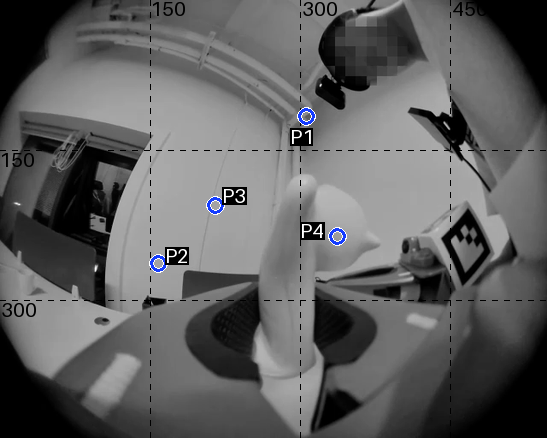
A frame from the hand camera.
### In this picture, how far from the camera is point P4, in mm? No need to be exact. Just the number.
97

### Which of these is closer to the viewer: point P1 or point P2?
point P2

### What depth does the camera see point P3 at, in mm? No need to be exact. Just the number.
829

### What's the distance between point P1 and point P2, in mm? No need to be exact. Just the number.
2492

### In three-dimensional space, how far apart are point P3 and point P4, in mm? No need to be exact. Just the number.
868

